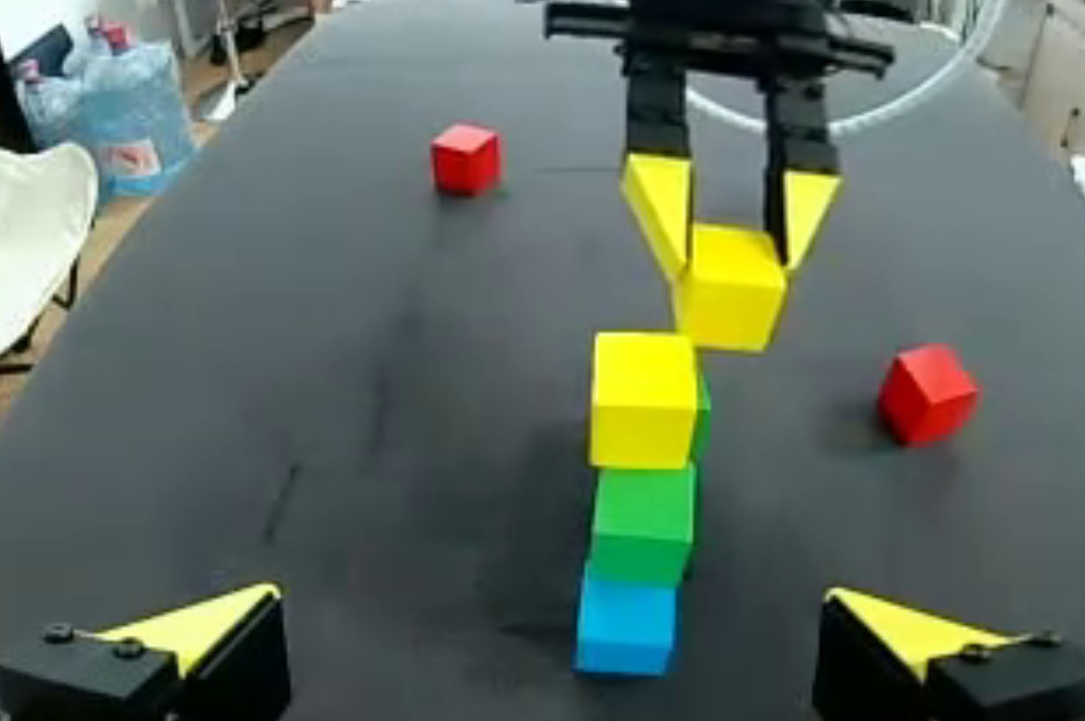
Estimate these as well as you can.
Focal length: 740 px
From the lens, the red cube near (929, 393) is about 29 cm away.
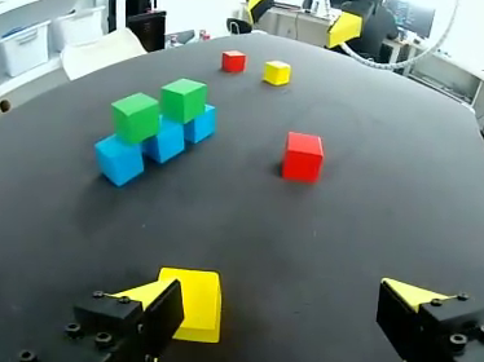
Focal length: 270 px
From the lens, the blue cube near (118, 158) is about 19 cm away.
